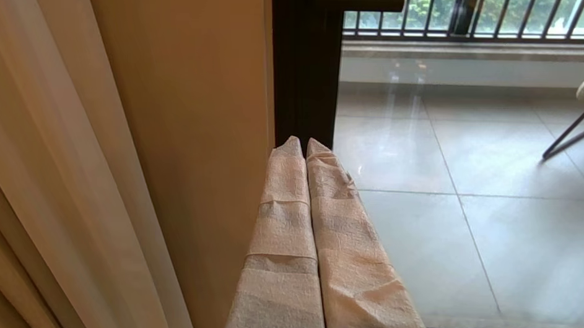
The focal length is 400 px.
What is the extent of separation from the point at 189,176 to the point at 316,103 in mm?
236

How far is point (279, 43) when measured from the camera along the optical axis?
0.577 meters

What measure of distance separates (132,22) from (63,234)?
0.287 meters

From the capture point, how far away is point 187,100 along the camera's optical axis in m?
0.553

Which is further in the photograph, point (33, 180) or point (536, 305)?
point (536, 305)

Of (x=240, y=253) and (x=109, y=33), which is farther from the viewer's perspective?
(x=240, y=253)

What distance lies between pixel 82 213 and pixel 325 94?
1.293 feet

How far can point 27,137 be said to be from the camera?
1.406 ft

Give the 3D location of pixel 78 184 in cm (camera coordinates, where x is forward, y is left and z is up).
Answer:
(47.5, 26.0, -2.6)

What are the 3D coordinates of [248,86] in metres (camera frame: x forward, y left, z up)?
(0.539, 0.059, 0.102)

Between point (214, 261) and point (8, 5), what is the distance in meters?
0.543

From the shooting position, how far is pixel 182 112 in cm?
56.5

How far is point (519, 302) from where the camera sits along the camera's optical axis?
1.243 meters

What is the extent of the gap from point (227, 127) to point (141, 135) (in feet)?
0.430

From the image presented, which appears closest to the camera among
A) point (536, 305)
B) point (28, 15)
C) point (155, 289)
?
point (28, 15)

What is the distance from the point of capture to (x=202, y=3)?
0.476 metres

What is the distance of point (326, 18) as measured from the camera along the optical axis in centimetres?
55.0

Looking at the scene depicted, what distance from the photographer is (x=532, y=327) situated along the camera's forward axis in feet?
3.915

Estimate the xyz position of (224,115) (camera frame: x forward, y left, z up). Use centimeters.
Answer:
(56.7, 9.5, 6.7)

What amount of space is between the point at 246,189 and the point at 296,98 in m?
0.167

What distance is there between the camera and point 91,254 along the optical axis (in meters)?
0.541

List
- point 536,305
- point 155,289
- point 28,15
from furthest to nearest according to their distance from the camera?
point 536,305, point 155,289, point 28,15

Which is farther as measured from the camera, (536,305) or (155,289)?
(536,305)
